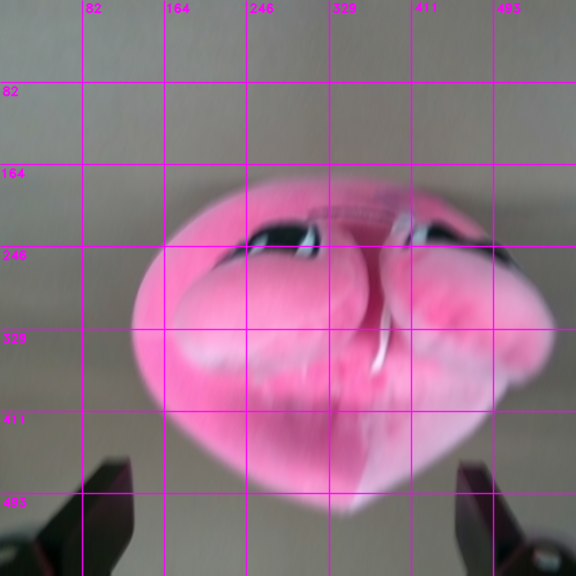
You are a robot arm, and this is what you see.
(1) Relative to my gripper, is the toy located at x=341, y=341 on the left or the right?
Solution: Right.
